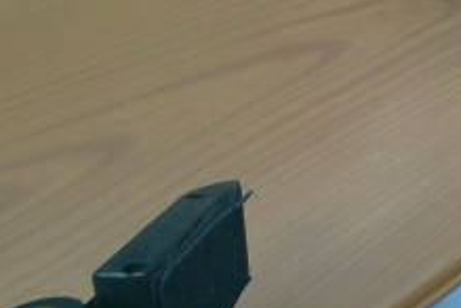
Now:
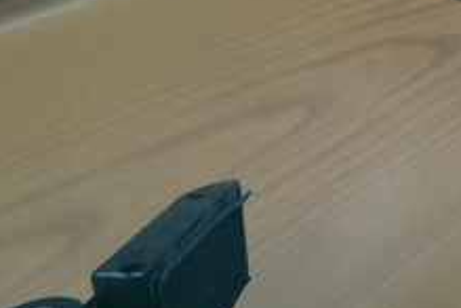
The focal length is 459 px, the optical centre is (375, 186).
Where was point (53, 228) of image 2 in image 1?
[87, 148]
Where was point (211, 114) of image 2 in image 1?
[232, 55]
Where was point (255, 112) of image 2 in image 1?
[273, 54]
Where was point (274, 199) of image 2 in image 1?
[288, 129]
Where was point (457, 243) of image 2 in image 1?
[457, 173]
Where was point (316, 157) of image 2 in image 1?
[328, 94]
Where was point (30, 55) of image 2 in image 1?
out of view
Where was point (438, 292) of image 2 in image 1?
[437, 213]
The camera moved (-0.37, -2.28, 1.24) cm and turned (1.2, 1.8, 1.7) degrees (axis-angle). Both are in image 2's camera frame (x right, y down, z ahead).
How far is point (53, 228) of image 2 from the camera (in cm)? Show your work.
Same point in image 1: (87, 148)
Lens distortion: small
Without the rotation = (87, 148) rotated by (-1.2, -1.8, -1.7) degrees = (66, 166)
Parallax in y = 166 - 228 = -62 px
Pixels from centre = 166 - 186 = -20 px
Depth = (focal length * move down - pixels from centre * move ahead) / parallax = (459 * (-2.28) - (-20) * 1.24) / (-62) = (-1046.52 - (-24.8)) / (-62) = -1021.72 / (-62) = 16.5 cm
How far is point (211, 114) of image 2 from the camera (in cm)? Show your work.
Same point in image 1: (232, 55)
Lens distortion: small
Without the rotation = (232, 55) rotated by (-1.2, -1.8, -1.7) degrees = (213, 69)
Parallax in y = 69 - 114 = -45 px
Pixels from centre = 69 - 186 = -117 px
Depth = (focal length * move down - pixels from centre * move ahead) / parallax = (459 * (-2.28) - (-117) * 1.24) / (-45) = (-1046.52 - (-145.08)) / (-45) = -901.44 / (-45) = 20.0 cm
